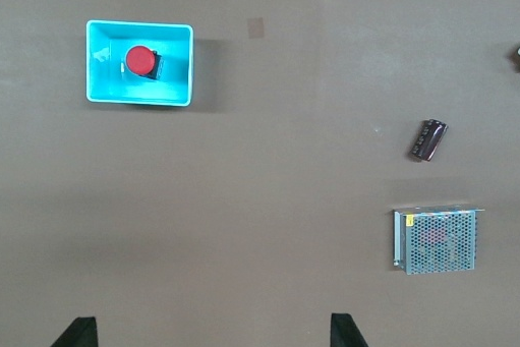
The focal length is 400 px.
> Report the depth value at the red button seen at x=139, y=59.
523 mm.
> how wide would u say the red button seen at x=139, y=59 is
38 mm.
